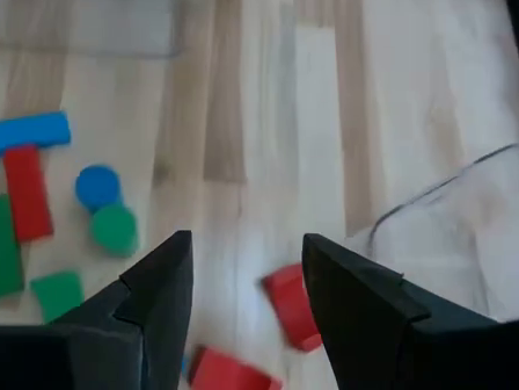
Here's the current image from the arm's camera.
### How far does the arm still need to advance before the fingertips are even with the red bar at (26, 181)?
18 centimeters.

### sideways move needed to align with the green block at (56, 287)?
12 centimeters left.

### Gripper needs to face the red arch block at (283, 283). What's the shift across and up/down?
4 centimeters right and 12 centimeters down.

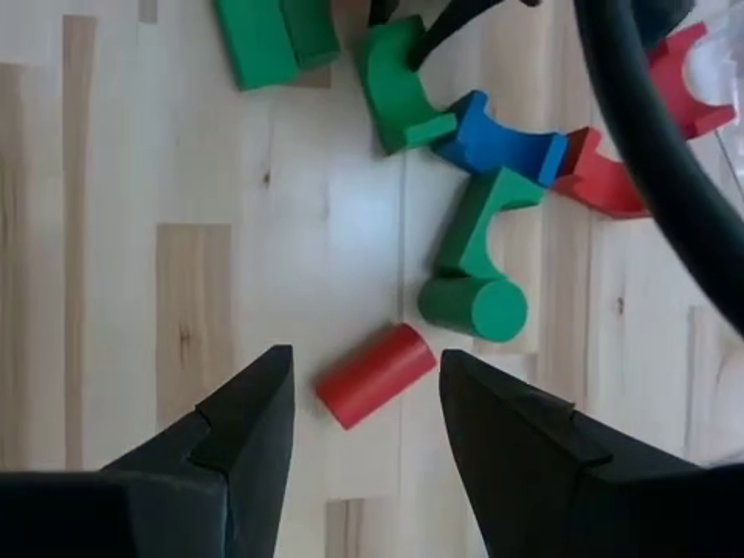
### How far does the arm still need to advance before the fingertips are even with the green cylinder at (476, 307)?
11 centimeters.

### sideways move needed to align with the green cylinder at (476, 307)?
6 centimeters right.

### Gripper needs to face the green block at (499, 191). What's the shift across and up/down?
8 centimeters right and 1 centimeter up.

